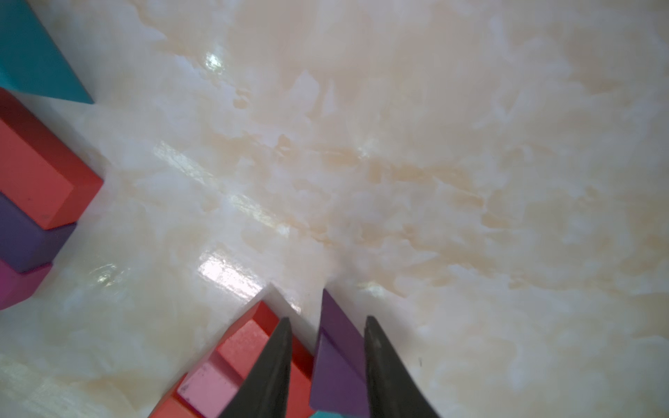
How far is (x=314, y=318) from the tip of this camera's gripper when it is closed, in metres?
0.042

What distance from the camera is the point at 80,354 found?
0.146 metres

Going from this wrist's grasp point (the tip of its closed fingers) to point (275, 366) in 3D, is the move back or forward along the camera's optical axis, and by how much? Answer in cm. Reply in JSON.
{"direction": "back", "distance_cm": 2.0}

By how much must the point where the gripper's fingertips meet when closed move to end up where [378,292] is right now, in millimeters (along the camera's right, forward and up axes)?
(28, 35, 3)

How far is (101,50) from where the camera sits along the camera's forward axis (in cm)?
11.3

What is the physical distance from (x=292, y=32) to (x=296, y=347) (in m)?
0.151

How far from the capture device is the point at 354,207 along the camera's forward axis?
122 mm

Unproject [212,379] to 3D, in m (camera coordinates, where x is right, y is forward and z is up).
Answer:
(-0.062, 0.127, -0.091)

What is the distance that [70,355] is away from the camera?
0.480 feet

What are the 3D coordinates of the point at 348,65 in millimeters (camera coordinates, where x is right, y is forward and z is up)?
(10, 110, 59)

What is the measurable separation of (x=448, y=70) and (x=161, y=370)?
22.6cm

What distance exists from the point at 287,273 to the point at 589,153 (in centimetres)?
16.1

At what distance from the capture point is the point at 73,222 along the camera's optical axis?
0.127m

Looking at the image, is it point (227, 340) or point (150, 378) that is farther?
point (150, 378)

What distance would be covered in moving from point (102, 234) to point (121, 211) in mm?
18

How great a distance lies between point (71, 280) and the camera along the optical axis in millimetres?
137

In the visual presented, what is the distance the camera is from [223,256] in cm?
13.0

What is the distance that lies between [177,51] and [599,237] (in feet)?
0.745

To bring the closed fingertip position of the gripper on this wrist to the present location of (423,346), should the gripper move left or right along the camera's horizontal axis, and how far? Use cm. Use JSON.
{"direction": "right", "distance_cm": 5.5}

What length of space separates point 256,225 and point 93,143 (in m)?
0.093

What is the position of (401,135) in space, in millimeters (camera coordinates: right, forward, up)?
(37, 115, 30)

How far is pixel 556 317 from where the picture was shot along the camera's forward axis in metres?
0.128

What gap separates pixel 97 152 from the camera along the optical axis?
12.2cm

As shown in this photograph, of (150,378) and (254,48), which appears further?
(150,378)

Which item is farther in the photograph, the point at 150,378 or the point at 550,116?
the point at 150,378
